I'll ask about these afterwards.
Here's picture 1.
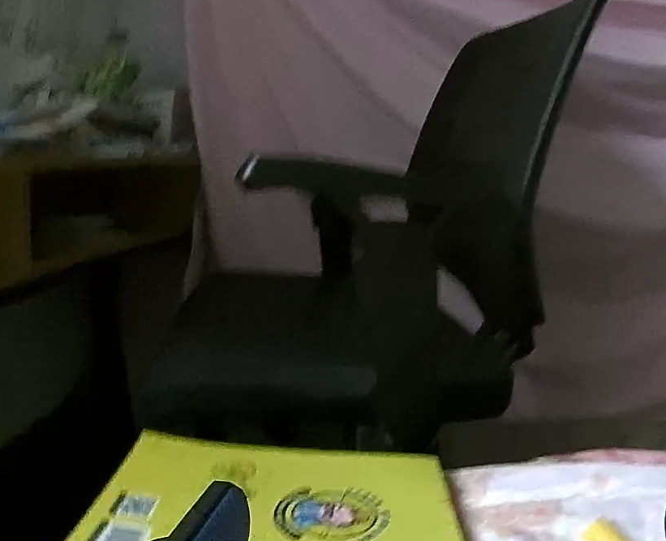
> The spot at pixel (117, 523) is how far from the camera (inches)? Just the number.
8.8
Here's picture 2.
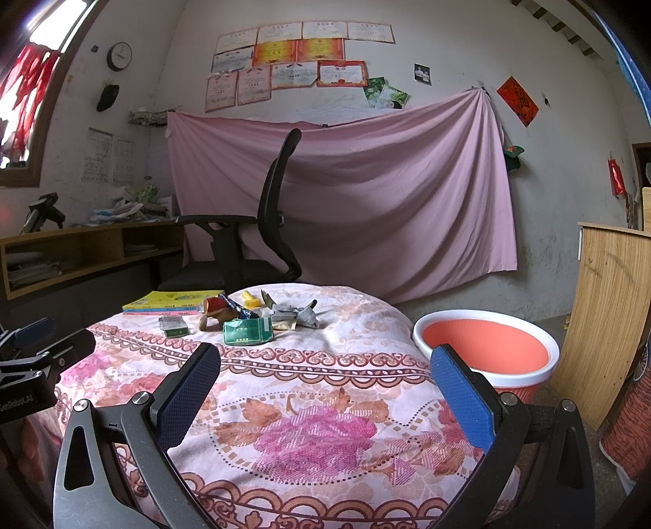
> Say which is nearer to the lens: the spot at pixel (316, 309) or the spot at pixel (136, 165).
spot at pixel (316, 309)
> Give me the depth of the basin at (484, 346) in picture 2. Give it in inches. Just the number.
17.4
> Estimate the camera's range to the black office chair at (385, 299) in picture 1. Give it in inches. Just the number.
16.1
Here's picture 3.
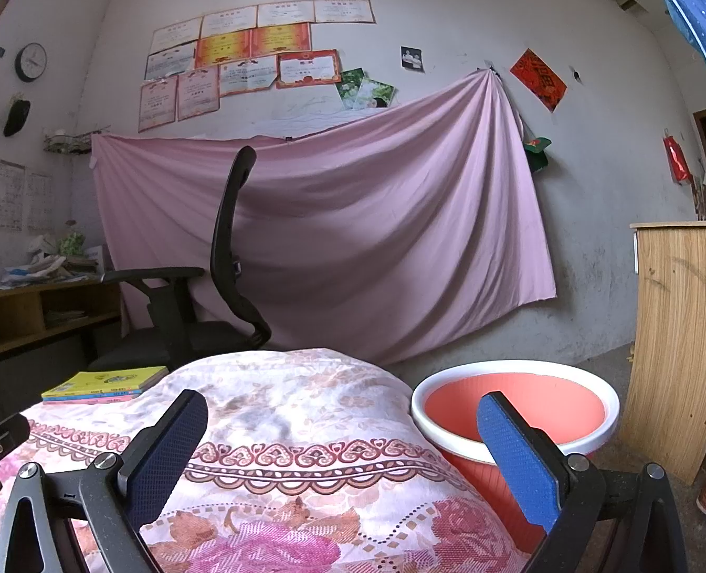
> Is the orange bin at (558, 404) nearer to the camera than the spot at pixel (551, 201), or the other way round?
orange bin at (558, 404)
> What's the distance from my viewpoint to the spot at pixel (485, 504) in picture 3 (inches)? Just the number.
6.7
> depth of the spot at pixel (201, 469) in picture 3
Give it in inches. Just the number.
7.9
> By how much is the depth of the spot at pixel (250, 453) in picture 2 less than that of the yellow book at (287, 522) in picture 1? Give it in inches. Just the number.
4.2
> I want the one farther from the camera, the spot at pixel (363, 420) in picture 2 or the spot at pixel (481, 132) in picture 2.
spot at pixel (481, 132) in picture 2
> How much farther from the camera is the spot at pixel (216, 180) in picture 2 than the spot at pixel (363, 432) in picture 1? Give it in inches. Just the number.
26.9
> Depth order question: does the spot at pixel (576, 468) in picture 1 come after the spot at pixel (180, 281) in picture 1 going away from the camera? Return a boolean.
False
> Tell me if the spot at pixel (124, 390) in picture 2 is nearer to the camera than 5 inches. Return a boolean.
False
